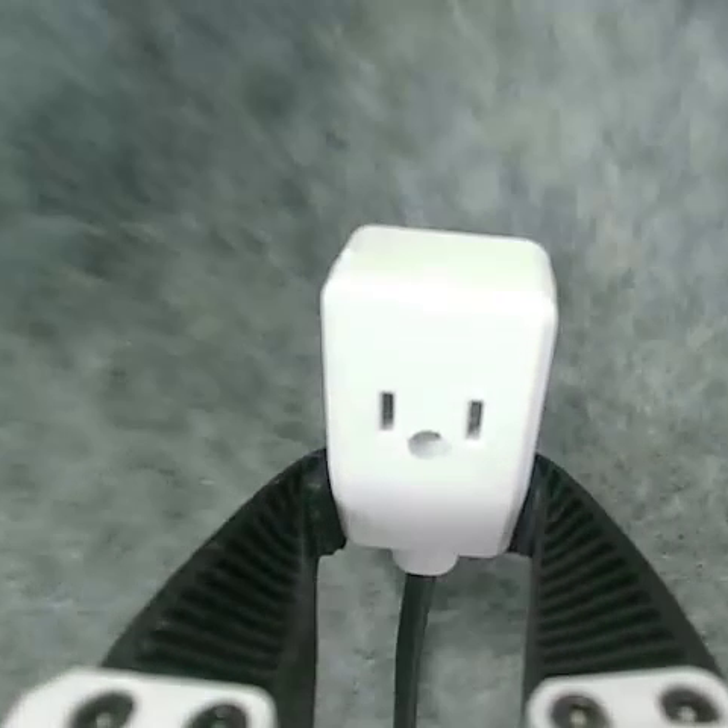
| the white plug seen at (442, 319) depth (from camera) | 9.2 cm |
| the white plug seen at (442, 319) span across | 3.2 cm |
